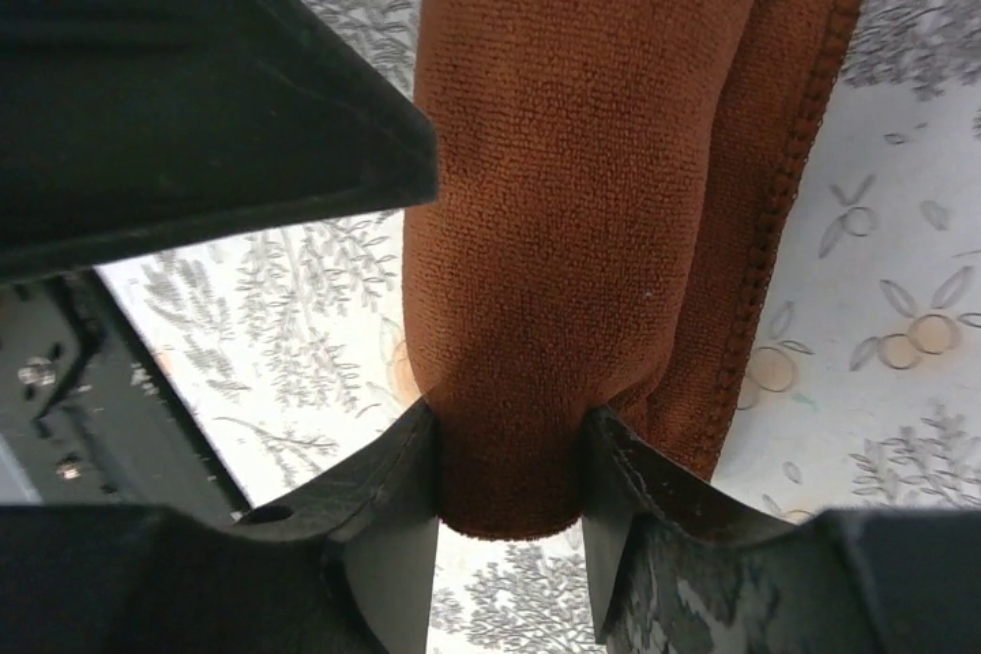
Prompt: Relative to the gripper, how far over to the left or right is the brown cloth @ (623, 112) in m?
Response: 0.019 to the right

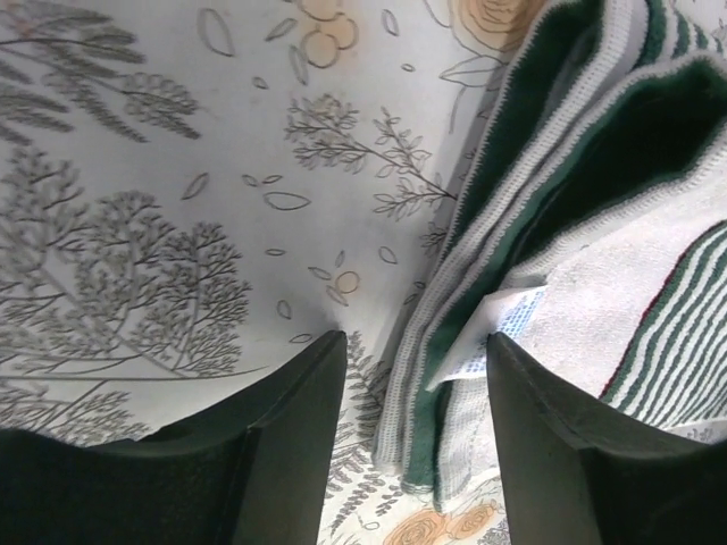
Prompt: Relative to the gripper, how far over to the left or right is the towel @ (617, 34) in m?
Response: 0.049 to the right

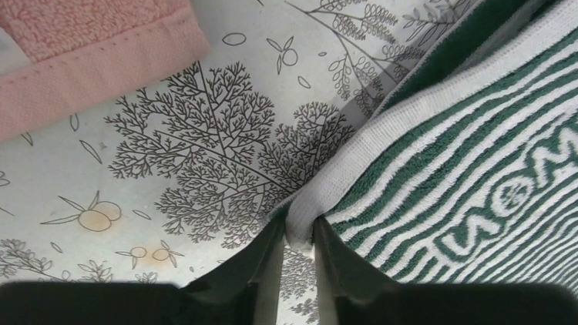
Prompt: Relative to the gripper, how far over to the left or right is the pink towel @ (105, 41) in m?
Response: 0.052 to the left

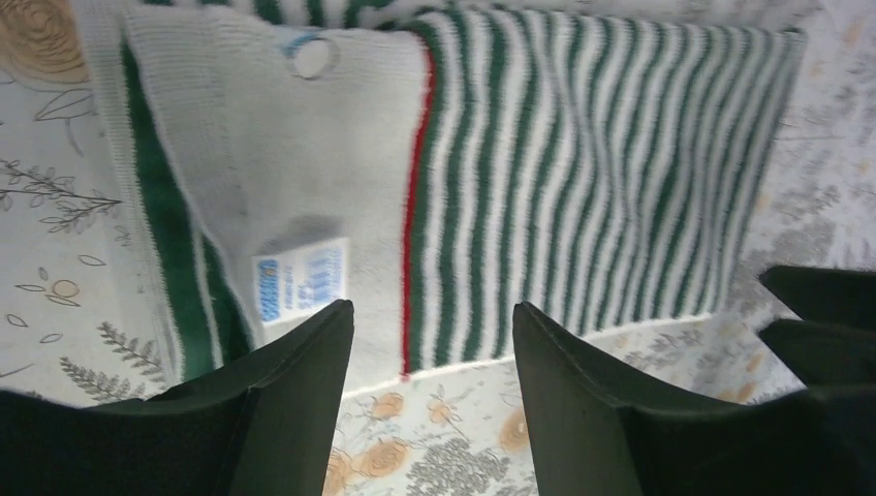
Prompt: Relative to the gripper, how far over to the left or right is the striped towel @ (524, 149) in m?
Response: 0.046 to the right

